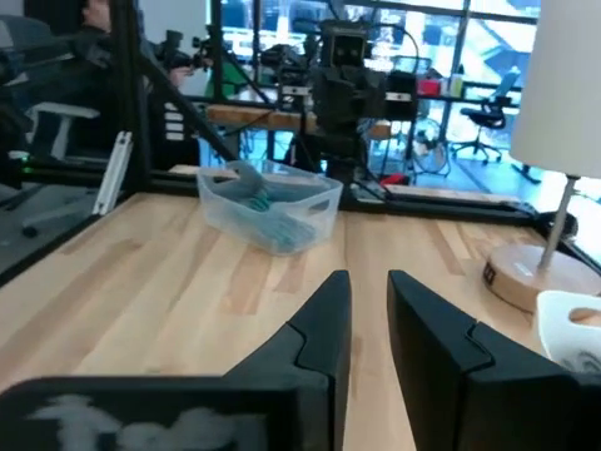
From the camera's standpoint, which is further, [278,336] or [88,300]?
[88,300]

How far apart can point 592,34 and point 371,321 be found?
13.99 inches

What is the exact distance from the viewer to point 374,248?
601 mm

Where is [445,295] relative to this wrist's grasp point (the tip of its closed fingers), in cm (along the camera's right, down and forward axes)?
(15.9, 6.9, 38.4)

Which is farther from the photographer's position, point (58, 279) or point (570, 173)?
point (58, 279)

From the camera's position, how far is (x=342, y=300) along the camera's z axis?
0.278 feet

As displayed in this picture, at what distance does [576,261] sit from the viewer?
1.712 ft

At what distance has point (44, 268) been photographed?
0.501m

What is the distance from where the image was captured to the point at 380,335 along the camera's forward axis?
1.362 ft

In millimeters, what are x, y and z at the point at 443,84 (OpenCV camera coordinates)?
(1530, -1500, 4194)

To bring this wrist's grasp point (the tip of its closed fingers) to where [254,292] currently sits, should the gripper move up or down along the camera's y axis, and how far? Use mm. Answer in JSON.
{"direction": "down", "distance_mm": 59}

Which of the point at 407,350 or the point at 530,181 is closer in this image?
the point at 407,350

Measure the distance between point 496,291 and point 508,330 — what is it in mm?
71

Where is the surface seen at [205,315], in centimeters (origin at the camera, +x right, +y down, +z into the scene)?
(-9.7, 9.3, 43.6)

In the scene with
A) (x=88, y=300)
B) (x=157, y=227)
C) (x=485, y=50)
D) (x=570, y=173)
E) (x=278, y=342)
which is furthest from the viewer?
(x=485, y=50)

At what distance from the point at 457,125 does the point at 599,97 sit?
4459mm

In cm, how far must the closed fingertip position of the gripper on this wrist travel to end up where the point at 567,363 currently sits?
34.7

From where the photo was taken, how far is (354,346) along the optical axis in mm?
398

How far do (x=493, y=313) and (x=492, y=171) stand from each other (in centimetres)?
394.3

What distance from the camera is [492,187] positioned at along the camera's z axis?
134.53 inches

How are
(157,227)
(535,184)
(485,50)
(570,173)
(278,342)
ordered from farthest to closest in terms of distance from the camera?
1. (485,50)
2. (535,184)
3. (157,227)
4. (570,173)
5. (278,342)

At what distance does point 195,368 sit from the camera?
0.364 meters

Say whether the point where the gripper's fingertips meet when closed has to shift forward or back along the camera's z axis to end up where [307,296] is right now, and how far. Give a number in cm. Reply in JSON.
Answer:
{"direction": "forward", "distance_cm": 36.8}

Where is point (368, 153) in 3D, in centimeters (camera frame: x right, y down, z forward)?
(12.0, -12.5, 70.1)

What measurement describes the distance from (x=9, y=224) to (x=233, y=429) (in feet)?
9.782

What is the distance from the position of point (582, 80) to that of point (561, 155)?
0.243 feet

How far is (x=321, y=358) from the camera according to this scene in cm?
6.2
